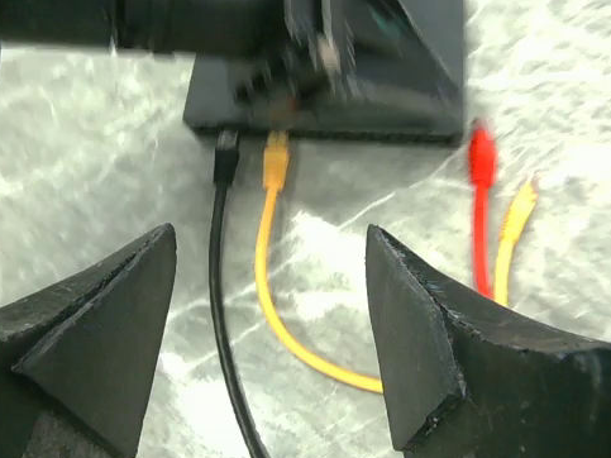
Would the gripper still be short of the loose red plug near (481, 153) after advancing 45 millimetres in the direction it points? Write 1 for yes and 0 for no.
1

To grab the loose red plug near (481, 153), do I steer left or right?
Right.

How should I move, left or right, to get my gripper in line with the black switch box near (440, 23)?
Right.

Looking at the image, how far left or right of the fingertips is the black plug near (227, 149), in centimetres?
Left: 2.9 centimetres.

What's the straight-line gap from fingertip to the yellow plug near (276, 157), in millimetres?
137 millimetres.

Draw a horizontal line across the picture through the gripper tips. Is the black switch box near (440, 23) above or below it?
Above.

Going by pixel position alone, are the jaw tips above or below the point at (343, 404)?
Above.

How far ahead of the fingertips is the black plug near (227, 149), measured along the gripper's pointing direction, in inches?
4.4 inches.

